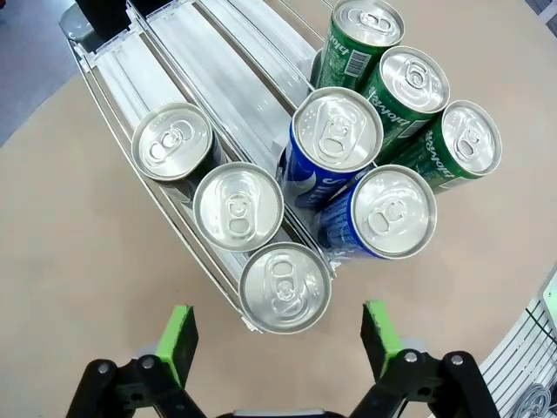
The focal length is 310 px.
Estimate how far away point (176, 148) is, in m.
0.178
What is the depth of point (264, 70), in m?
0.315
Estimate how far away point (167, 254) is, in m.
0.292
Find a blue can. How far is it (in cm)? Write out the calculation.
Position in the image: (335, 141)
Endpoints: (293, 117), (352, 176)
Size in pixels = √((352 - 293)² + (176 - 117)²) = 83 px
True size ≈ 4.7 cm
Depth = focal length × true size / size in pixels = 310 × 4.7 / 83 = 17.6 cm
